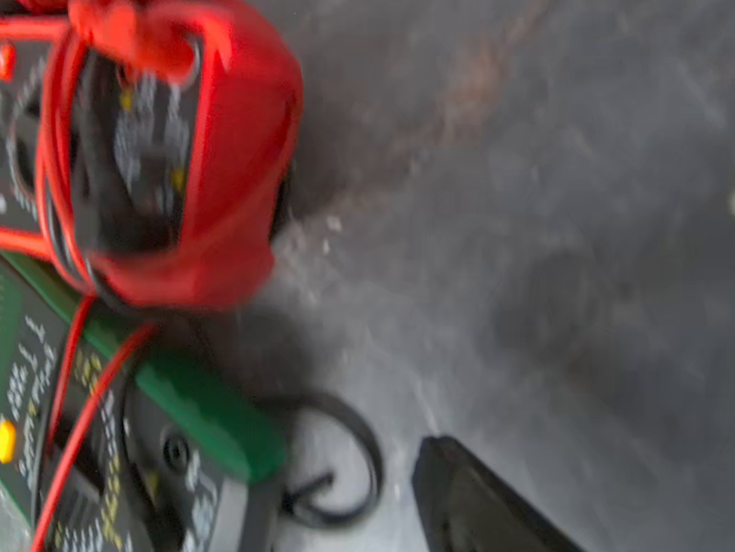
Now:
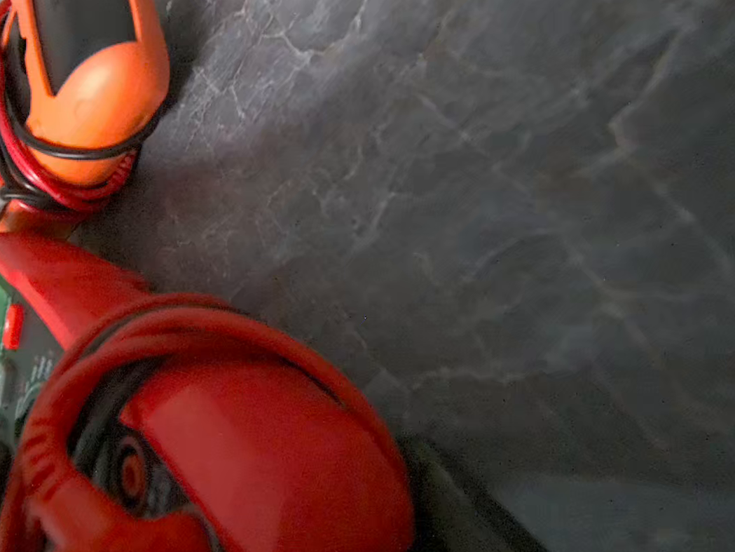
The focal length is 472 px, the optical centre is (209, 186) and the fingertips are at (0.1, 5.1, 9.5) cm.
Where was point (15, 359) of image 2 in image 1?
[8, 88]
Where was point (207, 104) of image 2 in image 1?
out of view
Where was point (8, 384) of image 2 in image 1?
[2, 109]
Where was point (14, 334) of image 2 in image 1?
[8, 65]
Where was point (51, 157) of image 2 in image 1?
out of view
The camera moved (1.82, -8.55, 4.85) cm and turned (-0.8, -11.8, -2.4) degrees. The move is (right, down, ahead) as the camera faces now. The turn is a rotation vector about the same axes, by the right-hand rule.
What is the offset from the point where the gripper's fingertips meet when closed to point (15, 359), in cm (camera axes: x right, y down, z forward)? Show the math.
In image 1: (8, 88)
Lens distortion: small
Without the rotation = (8, 88) rotated by (0.8, 11.8, 2.4) degrees = (119, 81)
Parallax in y = 81 - 359 = -278 px
Pixels from centre = 81 - 186 = -105 px
Depth = (focal length · move down - pixels from centre · move ahead) / parallax = (472 · (-8.55) - (-105) · 4.85) / (-278) = (-4035.6 - (-509.25)) / (-278) = -3526.35 / (-278) = 12.7 cm
Right of the camera ≈ -5.2 cm
Down from the camera ≈ 4.4 cm
From the fingertips = (right, down, depth) - fingertips = (-5.2, 4.4, 12.7) - (0.1, 5.1, 9.5) = (-5.3, -0.7, 3.2) cm
Would the fingertips close on that exact spot? no
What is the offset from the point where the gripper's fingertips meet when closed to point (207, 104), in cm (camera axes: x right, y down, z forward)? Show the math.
In image 1: out of view, so can't triangulate
Depth ≈ 15.8 cm
Right of the camera ≈ 0.0 cm
Down from the camera ≈ -2.6 cm
From the fingertips = (right, down, depth) - fingertips = (0.0, -2.6, 15.8) - (0.1, 5.1, 9.5) = (-0.1, -7.7, 6.3) cm
Would the fingertips close on that exact spot? no
